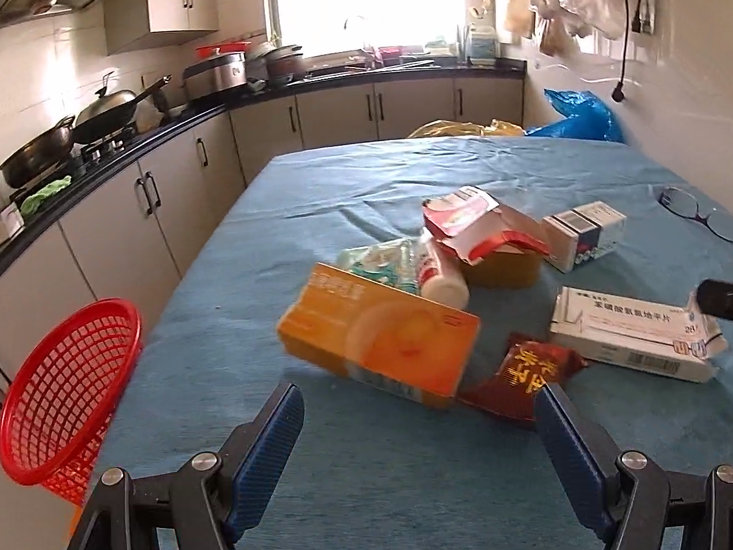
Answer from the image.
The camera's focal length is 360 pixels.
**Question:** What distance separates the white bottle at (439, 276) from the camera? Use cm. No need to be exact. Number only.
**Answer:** 22

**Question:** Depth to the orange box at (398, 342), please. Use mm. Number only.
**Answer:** 176

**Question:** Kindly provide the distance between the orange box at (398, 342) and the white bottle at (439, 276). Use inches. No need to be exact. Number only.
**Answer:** 2

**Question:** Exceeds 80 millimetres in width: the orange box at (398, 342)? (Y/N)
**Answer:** N

